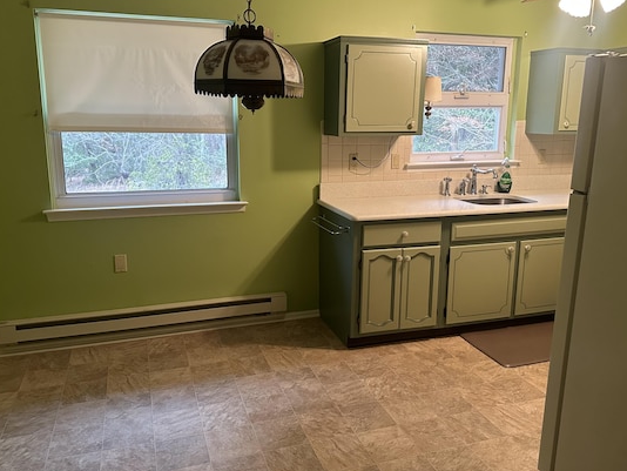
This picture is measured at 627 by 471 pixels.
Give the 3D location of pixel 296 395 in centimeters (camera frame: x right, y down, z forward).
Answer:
(-9, 85, 280)

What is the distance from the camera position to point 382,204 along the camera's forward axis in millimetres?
3465

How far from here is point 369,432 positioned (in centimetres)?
248

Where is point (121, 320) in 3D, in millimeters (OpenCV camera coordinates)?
(-1241, 546, 3357)

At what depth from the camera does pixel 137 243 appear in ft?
11.0

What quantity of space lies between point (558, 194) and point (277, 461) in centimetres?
302

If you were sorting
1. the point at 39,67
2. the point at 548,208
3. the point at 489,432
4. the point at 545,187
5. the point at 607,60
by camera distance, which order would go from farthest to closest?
1. the point at 545,187
2. the point at 548,208
3. the point at 39,67
4. the point at 489,432
5. the point at 607,60

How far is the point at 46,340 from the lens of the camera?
3.24m

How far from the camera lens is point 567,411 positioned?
6.45ft

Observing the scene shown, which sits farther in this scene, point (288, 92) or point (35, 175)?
point (35, 175)

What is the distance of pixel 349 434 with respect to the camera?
2.47 metres

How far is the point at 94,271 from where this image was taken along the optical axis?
3.29m

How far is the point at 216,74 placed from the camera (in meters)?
1.74

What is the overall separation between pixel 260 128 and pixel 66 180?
1.26m

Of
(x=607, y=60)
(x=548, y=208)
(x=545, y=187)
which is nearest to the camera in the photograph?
(x=607, y=60)

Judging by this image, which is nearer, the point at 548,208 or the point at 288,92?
the point at 288,92

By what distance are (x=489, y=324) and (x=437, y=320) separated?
428 millimetres

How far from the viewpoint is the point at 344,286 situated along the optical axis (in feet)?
11.0

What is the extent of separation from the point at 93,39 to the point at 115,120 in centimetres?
48

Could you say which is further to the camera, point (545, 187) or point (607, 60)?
point (545, 187)

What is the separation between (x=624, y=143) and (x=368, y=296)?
185 cm

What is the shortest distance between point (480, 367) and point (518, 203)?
123cm

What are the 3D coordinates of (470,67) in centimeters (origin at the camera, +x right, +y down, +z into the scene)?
(117, -125, 388)
